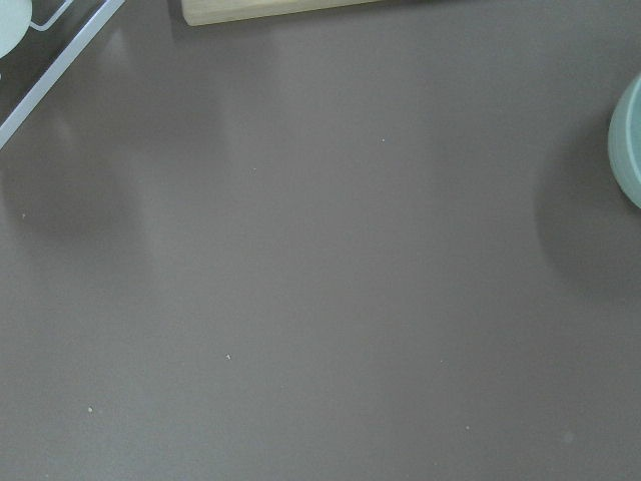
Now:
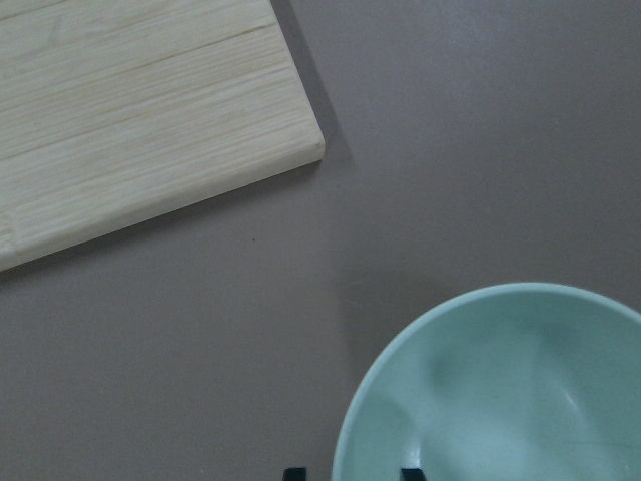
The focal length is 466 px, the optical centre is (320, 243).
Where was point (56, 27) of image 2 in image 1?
out of view
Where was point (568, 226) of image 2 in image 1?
out of view
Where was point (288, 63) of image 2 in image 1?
out of view
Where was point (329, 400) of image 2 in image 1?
[585, 104]
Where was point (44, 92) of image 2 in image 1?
out of view
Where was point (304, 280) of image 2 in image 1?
[584, 36]
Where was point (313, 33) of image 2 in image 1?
out of view
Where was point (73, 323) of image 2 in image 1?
[453, 32]
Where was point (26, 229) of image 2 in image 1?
out of view
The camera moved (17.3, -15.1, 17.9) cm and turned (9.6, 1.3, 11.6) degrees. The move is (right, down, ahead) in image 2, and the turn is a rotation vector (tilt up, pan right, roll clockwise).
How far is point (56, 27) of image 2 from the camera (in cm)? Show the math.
In image 1: out of view, so can't triangulate
Depth ≈ 21.2 cm
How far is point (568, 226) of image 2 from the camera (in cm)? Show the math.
In image 1: out of view, so can't triangulate
Depth ≈ 21.7 cm
